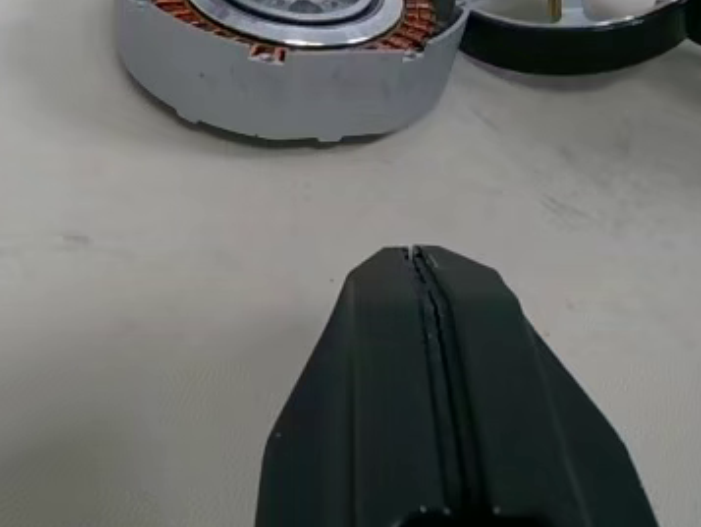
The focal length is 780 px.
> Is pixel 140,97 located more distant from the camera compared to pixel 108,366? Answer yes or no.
yes
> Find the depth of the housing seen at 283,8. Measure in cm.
18.9 cm
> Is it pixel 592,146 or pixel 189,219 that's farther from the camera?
pixel 592,146
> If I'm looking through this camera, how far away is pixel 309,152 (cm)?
19.0 cm
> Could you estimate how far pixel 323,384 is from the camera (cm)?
7.4 cm
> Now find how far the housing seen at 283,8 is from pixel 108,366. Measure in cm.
10.0 cm
